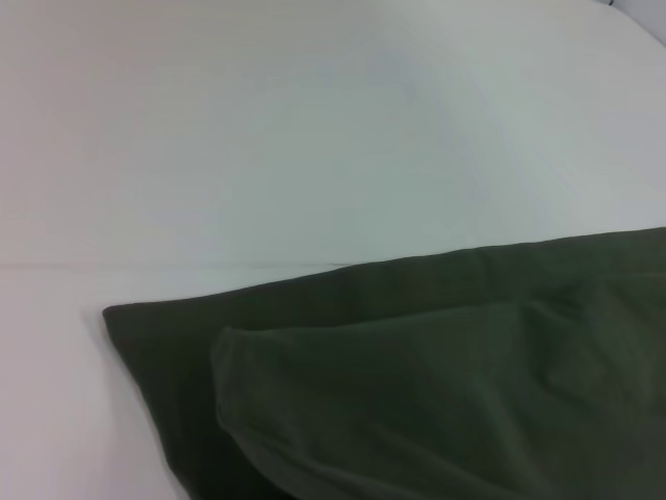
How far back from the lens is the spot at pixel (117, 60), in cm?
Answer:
46.4
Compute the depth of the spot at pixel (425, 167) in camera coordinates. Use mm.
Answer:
502
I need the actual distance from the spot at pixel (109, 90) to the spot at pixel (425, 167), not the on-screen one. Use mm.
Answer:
239
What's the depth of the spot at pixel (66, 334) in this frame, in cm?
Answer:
29.4
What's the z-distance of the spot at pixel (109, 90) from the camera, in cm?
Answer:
43.6
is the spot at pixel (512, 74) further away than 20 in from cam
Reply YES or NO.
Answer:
YES
